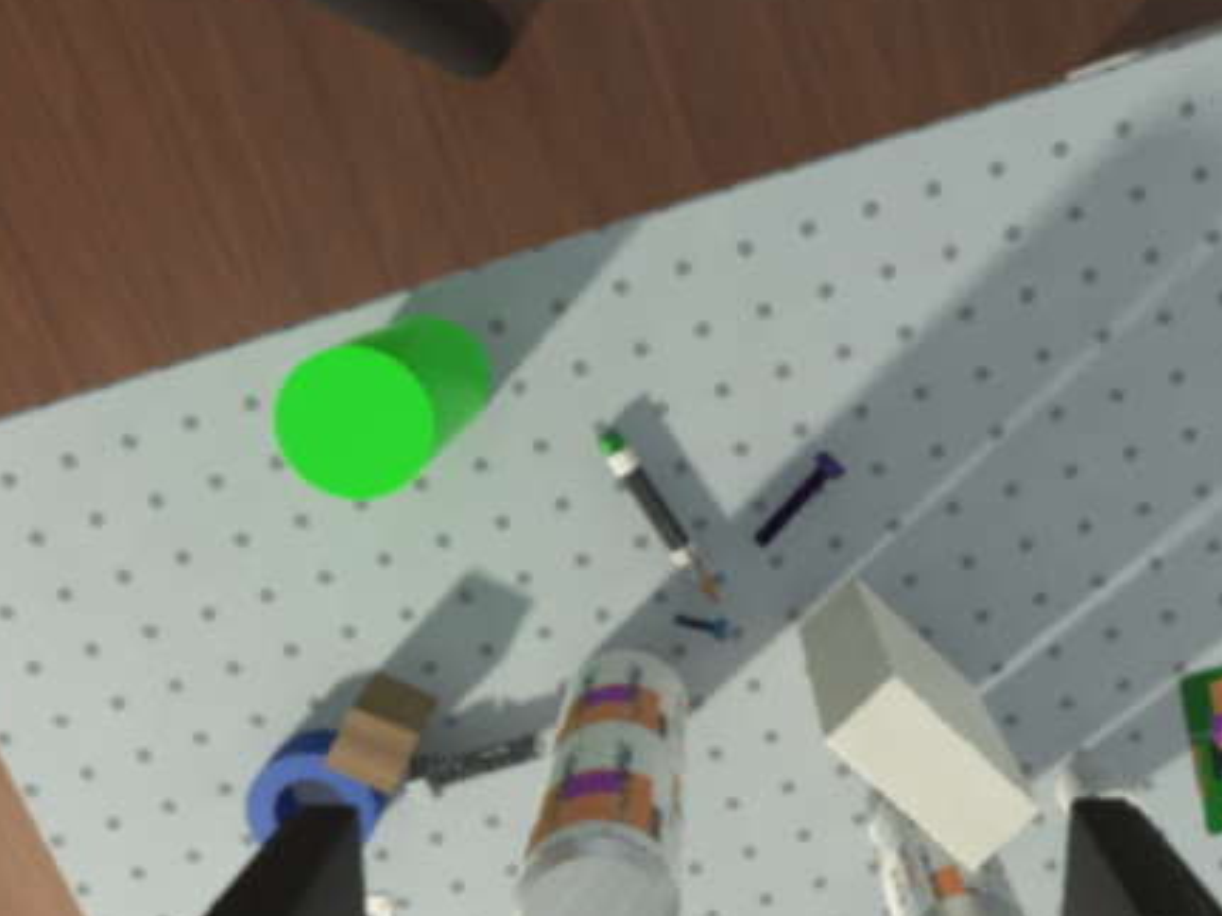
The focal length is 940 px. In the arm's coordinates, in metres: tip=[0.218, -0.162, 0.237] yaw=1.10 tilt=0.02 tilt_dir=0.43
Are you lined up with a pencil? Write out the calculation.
Pencil: pixel (656, 511)
Going straight down, the gripper lands at: (705, 426)
Gap right in the picture: about -0.022 m
Gap up in the picture: about -0.035 m
Picture right, in the arm's axes = (cos(yaw), sin(yaw)) = (cos(1.10), sin(1.10)) = (0.454, 0.891)
Picture up, in the arm's axes = (-sin(yaw), cos(yaw)) = (-0.891, 0.454)
Move = gap right * picture right + gap up * picture up = -0.022 * (0.454, 0.891) + (-0.035) * (-0.891, 0.454) = (0.021, -0.035) m
Target = tip + move = (0.218, -0.162) + (0.021, -0.035) = (0.239, -0.197) m
Distance to move = sqrt(0.021^2 + (-0.035)^2) = 0.041 m
Lined up (within 0.02 m)? 0.041 >= 0.02, so no
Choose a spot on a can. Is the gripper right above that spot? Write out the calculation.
Can: pixel (608, 823)
Going straight down, the gripper lands at: (705, 426)
Gap right in the picture: about -0.031 m
Gap up in the picture: about -0.099 m
Picture right, in the arm's axes = (cos(yaw), sin(yaw)) = (cos(1.10), sin(1.10)) = (0.454, 0.891)
Picture up, in the arm's axes = (-sin(yaw), cos(yaw)) = (-0.891, 0.454)
Move = gap right * picture right + gap up * picture up = -0.031 * (0.454, 0.891) + (-0.099) * (-0.891, 0.454) = (0.074, -0.073) m
Target = tip + move = (0.218, -0.162) + (0.074, -0.073) = (0.292, -0.235) m
Distance to move = sqrt(0.074^2 + (-0.073)^2) = 0.104 m
Lined up (within 0.02 m)? 0.104 >= 0.02, so no
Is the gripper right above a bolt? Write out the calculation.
Bolt: pixel (800, 497)
Going straight down, the gripper lands at: (705, 426)
Gap right in the picture: about 0.040 m
Gap up in the picture: about -0.029 m
Picture right, in the arm's axes = (cos(yaw), sin(yaw)) = (cos(1.10), sin(1.10)) = (0.454, 0.891)
Picture up, in the arm's axes = (-sin(yaw), cos(yaw)) = (-0.891, 0.454)
Move = gap right * picture right + gap up * picture up = 0.040 * (0.454, 0.891) + (-0.029) * (-0.891, 0.454) = (0.044, 0.022) m
Target = tip + move = (0.218, -0.162) + (0.044, 0.022) = (0.262, -0.140) m
Distance to move = sqrt(0.044^2 + 0.022^2) = 0.049 m
Lined up (within 0.02 m)? 0.049 >= 0.02, so no
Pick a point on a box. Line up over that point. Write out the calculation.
Box: pixel (914, 724)
Going straight down, the gripper lands at: (705, 426)
Gap right in the picture: about 0.073 m
Gap up in the picture: about -0.086 m
Picture right, in the arm's axes = (cos(yaw), sin(yaw)) = (cos(1.10), sin(1.10)) = (0.454, 0.891)
Picture up, in the arm's axes = (-sin(yaw), cos(yaw)) = (-0.891, 0.454)
Move = gap right * picture right + gap up * picture up = 0.073 * (0.454, 0.891) + (-0.086) * (-0.891, 0.454) = (0.110, 0.026) m
Target = tip + move = (0.218, -0.162) + (0.110, 0.026) = (0.328, -0.136) m
Distance to move = sqrt(0.110^2 + 0.026^2) = 0.113 m
Already lined up (within 0.02 m)? 0.113 >= 0.02, so no
